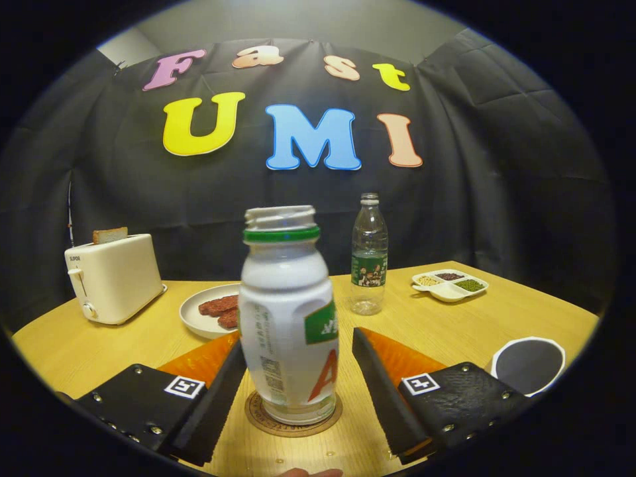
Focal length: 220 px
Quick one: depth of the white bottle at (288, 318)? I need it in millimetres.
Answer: 78
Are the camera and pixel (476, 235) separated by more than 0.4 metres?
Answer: yes
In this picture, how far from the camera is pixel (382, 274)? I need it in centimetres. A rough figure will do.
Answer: 30
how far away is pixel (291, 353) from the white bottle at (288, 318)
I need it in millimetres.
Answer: 20
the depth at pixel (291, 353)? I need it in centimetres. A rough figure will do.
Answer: 8
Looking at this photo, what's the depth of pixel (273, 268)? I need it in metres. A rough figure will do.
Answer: 0.08
